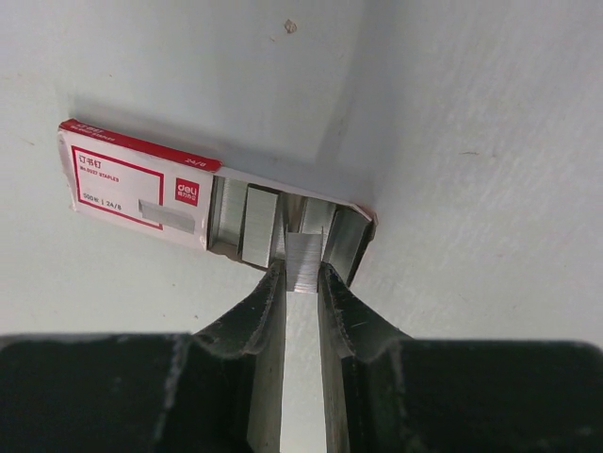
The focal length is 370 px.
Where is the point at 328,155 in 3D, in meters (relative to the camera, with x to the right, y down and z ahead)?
(0.008, -0.027, 0.137)

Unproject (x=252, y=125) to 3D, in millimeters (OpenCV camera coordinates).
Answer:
(-20, -39, 137)

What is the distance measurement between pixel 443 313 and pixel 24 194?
0.206m

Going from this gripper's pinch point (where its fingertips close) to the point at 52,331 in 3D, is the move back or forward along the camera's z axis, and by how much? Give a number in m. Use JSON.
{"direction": "forward", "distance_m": 0.082}

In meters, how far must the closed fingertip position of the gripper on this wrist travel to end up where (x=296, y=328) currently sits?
0.047

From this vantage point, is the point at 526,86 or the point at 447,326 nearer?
the point at 526,86

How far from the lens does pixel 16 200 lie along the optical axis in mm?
182

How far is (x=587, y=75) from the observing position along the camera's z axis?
10.8cm

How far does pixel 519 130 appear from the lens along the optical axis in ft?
0.390

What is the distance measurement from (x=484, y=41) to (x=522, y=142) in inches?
1.35

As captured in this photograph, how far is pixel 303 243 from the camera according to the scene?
0.436 ft

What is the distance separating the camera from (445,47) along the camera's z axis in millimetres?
113

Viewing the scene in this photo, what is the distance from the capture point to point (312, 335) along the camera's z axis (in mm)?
183

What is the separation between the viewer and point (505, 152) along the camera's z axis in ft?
0.403

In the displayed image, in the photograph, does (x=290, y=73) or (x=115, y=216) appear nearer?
(x=290, y=73)

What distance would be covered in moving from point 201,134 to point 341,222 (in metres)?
0.064

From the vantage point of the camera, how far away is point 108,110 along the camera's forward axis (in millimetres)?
147

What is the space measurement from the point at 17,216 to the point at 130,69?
111 mm

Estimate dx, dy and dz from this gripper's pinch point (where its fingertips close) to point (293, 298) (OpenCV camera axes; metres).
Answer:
(-0.005, 0.016, 0.025)

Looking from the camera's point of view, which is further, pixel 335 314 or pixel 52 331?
pixel 52 331

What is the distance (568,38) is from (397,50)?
4.8 cm

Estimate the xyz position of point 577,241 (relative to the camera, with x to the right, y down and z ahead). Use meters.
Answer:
(0.098, 0.004, 0.131)

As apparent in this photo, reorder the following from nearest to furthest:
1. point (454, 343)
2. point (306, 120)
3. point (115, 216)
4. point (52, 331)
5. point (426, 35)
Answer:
point (454, 343) < point (426, 35) < point (306, 120) < point (115, 216) < point (52, 331)

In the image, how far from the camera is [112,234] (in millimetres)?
179

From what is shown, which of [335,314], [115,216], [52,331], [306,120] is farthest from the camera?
[52,331]

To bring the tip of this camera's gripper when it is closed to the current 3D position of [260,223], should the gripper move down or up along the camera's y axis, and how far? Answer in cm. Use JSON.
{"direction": "up", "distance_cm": 1.9}

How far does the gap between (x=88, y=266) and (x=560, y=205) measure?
217 mm
